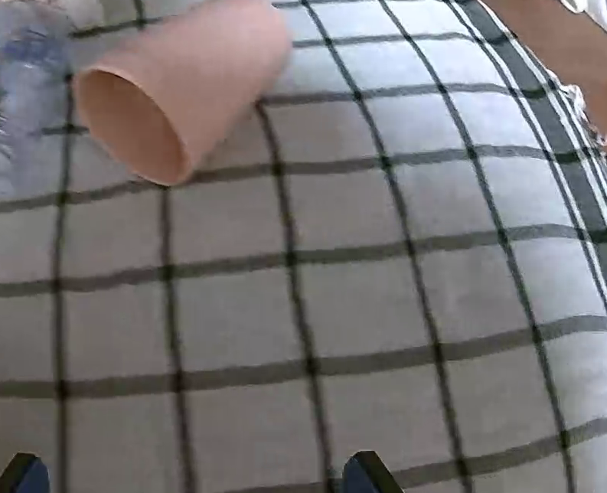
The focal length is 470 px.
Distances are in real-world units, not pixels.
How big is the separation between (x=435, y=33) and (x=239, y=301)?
25.2 cm

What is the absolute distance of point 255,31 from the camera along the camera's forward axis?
228 millimetres

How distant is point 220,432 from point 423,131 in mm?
200

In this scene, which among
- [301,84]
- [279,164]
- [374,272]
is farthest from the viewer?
[301,84]

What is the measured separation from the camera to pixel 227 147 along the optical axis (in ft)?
0.828

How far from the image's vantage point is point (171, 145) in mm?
239

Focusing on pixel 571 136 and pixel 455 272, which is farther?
pixel 571 136

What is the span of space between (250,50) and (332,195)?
0.277 ft

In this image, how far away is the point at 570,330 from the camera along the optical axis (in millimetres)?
220

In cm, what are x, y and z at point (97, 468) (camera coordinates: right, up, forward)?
(-8.5, -9.3, 17.0)

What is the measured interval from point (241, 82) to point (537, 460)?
8.92 inches

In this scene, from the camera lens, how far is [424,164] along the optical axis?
0.257 meters

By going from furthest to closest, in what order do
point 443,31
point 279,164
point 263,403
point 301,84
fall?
point 443,31 > point 301,84 > point 279,164 > point 263,403

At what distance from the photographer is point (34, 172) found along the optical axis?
0.783 ft

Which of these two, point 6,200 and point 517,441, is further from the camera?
point 6,200

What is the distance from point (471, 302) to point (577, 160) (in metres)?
0.143

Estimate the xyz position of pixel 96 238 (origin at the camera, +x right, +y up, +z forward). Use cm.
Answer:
(-10.3, 0.6, 22.1)

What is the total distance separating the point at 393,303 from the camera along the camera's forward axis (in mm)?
217

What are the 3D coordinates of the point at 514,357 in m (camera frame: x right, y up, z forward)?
(0.105, -0.048, 0.210)

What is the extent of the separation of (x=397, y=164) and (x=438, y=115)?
0.173 ft

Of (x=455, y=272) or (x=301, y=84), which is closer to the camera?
(x=455, y=272)

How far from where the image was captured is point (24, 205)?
22.8cm

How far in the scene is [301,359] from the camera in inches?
7.92
